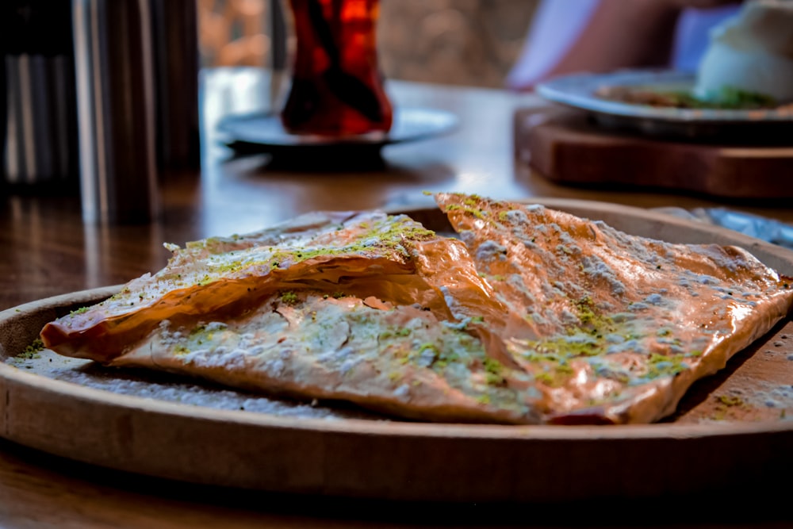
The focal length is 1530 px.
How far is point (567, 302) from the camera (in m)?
0.456
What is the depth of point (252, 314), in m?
0.453
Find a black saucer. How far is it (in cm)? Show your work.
Pixel: (324, 146)
Opposite edges: (222, 141), (455, 127)
Size in pixels = √((455 − 222)² + (141 − 127)²) = 233 px
Physical size ≈ 11.4 cm
Distance = focal length × physical size / size in pixels = 1530 × 11.4 / 233 = 74.9 cm
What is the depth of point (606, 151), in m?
0.702
